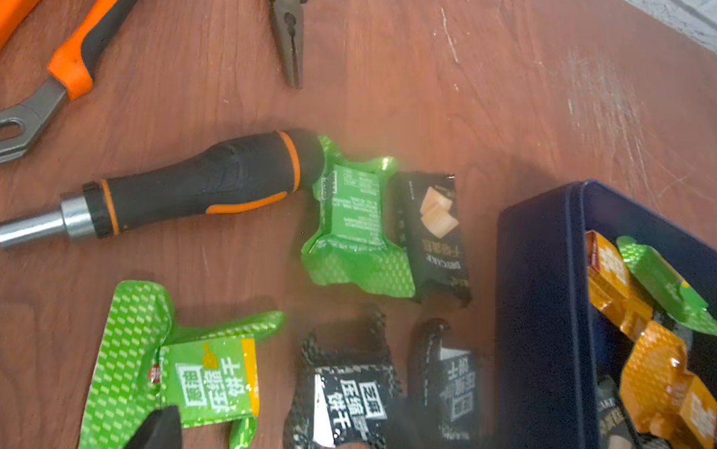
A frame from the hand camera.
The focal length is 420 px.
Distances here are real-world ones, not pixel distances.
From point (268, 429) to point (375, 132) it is 18 centimetres.
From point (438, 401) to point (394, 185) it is 11 centimetres.
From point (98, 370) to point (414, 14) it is 33 centimetres.
